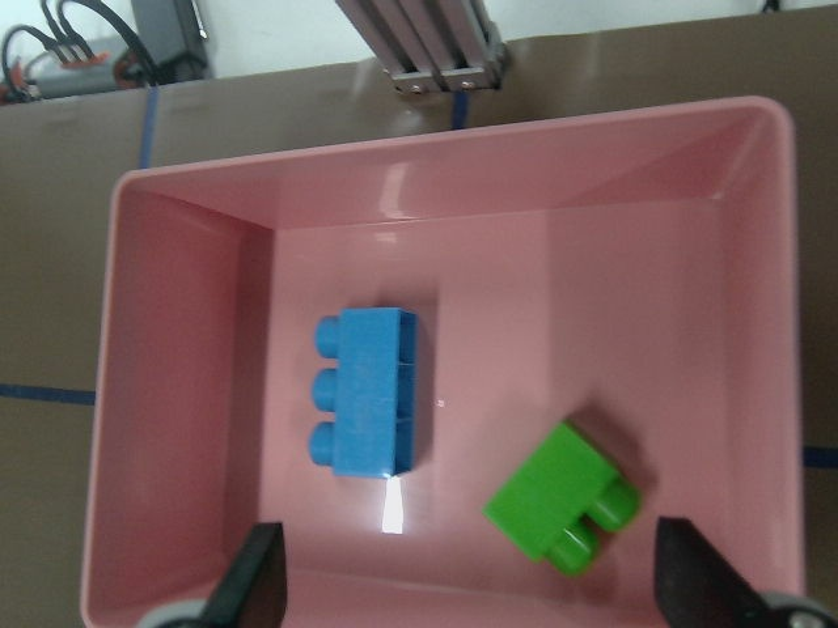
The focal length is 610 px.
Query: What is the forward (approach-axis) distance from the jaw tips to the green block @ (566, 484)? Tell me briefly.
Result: Approximately 14.3 centimetres.
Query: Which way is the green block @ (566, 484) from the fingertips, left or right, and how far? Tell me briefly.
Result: Estimate: 6.1 centimetres to the right.
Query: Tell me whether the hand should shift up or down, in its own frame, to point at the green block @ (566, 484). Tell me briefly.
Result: Move the gripper down.
